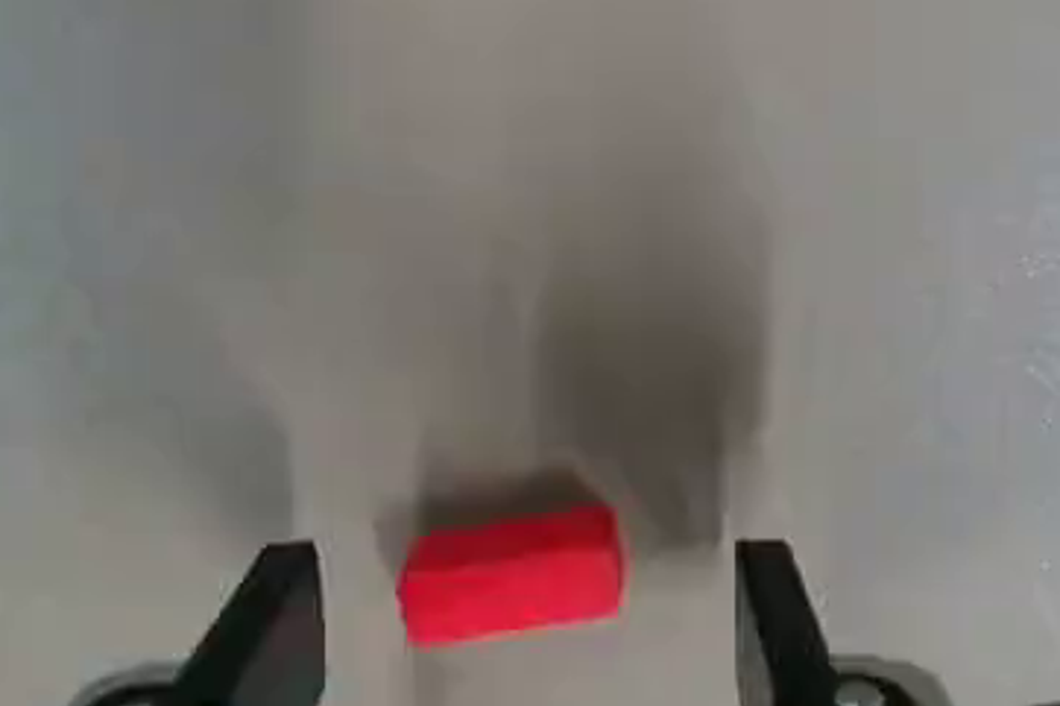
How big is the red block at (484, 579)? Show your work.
Physical size ≈ 3.2 cm
Endpoints: (399, 595), (621, 556)
Size in the image = √((621 - 399)² + (595 - 556)²) = 225 px
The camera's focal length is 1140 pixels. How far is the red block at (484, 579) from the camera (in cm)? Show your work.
Distance from the camera = focal length · physical size / size in the image = 1140 · 3.2 / 225 = 16.2 cm
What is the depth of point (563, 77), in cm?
15.6
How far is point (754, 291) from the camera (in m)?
0.161
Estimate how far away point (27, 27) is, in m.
0.158
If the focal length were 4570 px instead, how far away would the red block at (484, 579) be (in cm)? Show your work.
Distance from the camera = focal length · physical size / size in the image = 4570 · 3.2 / 225 = 65.0 cm
